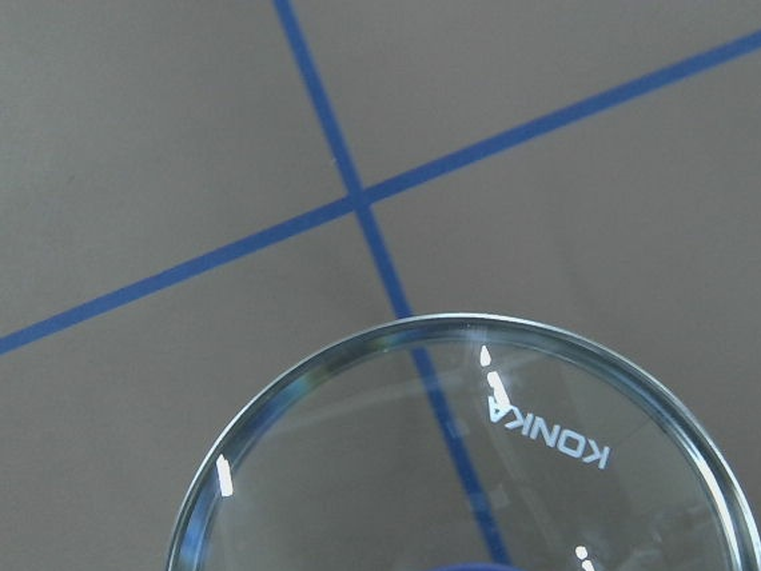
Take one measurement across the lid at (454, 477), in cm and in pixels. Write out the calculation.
Real size ≈ 17.3 cm
Endpoints: (195, 477), (732, 477)
Size in pixels = 732 - 195 = 537 px
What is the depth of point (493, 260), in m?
0.36
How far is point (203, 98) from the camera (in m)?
0.39
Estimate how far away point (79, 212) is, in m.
0.39
